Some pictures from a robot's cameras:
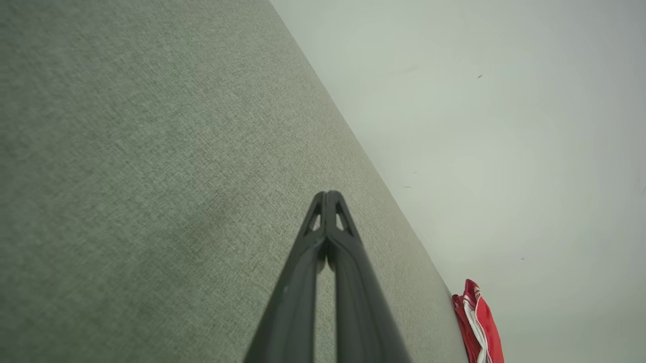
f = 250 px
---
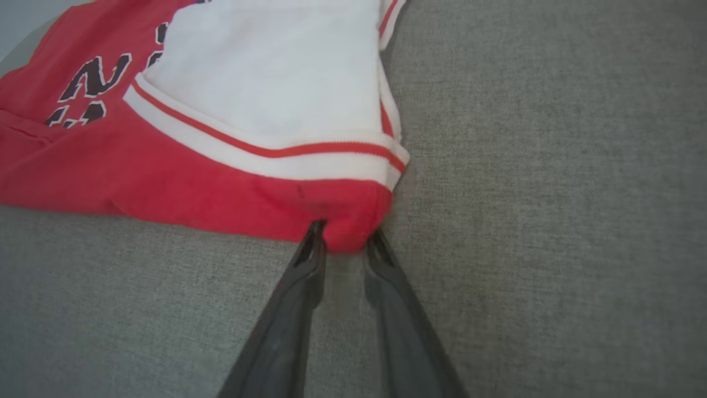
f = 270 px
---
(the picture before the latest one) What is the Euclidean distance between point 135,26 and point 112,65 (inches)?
1.5
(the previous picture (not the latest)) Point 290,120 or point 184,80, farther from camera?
point 290,120
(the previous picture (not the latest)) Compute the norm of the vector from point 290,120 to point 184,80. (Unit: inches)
4.5
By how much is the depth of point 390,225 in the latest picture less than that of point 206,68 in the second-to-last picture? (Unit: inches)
3.1
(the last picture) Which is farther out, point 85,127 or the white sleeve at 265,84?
point 85,127
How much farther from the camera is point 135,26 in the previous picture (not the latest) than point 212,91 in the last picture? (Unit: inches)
0.9
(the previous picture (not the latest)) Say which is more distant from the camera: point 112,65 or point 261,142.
point 261,142
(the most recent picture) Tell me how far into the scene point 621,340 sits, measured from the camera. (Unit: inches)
3.0
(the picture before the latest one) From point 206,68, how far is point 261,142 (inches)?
2.7
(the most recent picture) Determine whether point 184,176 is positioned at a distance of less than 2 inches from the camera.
no
